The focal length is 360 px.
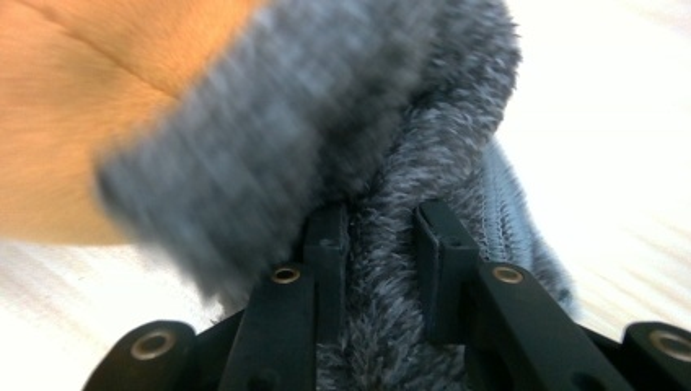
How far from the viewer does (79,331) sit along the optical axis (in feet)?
0.393

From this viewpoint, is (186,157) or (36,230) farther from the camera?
(36,230)

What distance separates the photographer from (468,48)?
0.095 m

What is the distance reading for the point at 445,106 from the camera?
0.095 meters

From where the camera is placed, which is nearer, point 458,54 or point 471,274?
point 471,274

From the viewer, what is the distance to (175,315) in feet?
0.389

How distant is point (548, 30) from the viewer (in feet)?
0.496

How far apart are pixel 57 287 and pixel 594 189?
20.0 cm

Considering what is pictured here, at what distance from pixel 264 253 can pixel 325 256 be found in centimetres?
1.8

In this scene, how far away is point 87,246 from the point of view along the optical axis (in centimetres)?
12.6

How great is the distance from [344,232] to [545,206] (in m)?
0.091

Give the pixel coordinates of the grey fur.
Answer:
[343,123]

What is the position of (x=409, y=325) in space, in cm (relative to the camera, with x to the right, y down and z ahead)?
(1.5, 3.0, 8.3)

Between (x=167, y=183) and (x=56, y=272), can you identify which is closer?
(x=167, y=183)

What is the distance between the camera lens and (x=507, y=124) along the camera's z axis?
0.141 metres

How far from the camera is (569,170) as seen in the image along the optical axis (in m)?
0.138

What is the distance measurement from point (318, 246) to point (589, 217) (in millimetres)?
115

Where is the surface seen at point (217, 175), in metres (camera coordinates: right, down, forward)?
(-0.029, -0.005, 0.081)
